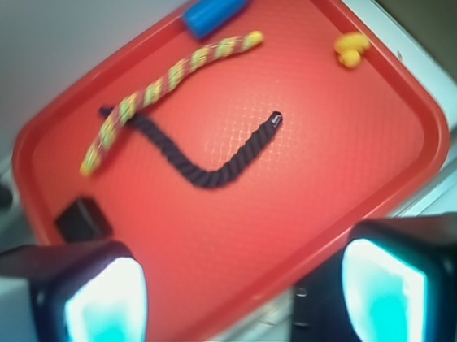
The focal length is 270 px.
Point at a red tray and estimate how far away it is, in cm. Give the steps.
Location: (360, 140)
Endpoints: (137, 38), (311, 269)
Apparent span = sqrt((311 - 137)^2 + (269 - 38)^2) = 289 px
Real span ≈ 29.8 cm
Depth = focal length * real span / apparent span = 270 * 29.8 / 289 = 27.8 cm
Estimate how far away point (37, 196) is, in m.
0.283
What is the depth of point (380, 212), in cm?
23.8
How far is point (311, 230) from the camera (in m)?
0.256
